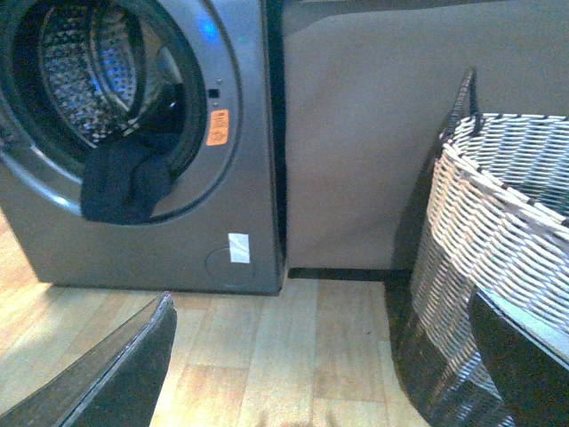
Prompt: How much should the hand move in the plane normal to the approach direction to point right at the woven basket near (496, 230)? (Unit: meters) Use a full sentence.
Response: It's 0.201 m right and 0.116 m down in the gripper's frame.

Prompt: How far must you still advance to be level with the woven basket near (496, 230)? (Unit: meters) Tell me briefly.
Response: 0.220 m.

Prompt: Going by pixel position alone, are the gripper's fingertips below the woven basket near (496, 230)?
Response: Yes.

